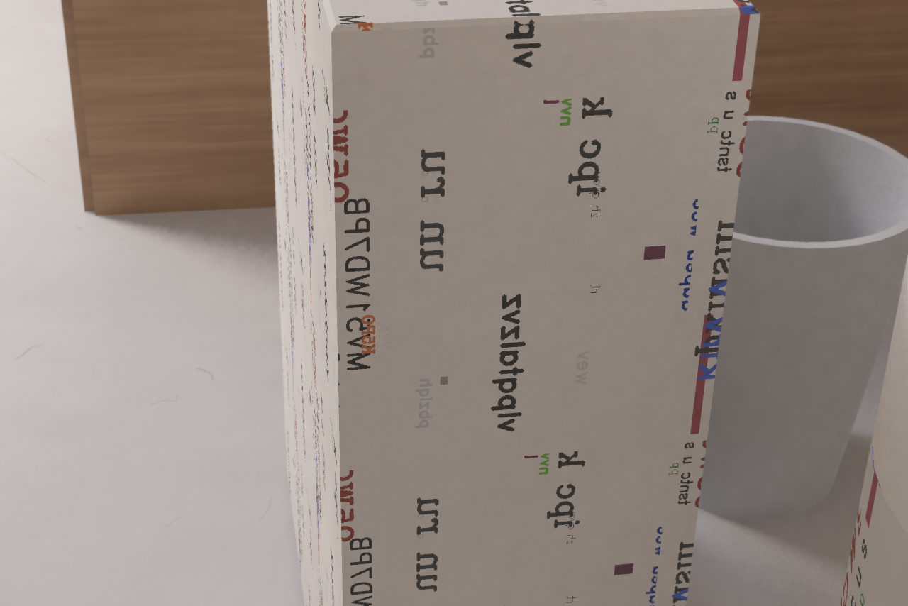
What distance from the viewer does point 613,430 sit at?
269 mm

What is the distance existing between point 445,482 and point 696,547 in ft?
0.603

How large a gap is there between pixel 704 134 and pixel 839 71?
38.0 cm

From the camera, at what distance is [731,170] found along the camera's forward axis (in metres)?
0.246

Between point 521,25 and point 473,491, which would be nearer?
point 521,25

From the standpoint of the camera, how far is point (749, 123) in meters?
0.451

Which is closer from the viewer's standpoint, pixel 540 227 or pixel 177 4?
pixel 540 227

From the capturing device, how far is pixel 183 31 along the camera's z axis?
558mm

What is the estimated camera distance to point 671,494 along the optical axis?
27.8 cm

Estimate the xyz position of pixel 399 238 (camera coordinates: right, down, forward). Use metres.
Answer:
(-0.008, -0.010, 0.243)

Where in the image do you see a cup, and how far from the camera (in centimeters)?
(801,311), 40.0 centimeters

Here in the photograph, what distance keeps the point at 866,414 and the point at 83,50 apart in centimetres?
28.9

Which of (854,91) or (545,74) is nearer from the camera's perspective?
(545,74)

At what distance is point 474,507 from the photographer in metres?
0.272

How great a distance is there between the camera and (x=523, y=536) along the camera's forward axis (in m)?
0.277

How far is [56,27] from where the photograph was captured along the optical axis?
0.745m

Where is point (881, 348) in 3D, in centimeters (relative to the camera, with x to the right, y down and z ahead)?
(13.9, 1.5, 52.3)

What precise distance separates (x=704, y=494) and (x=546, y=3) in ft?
0.789
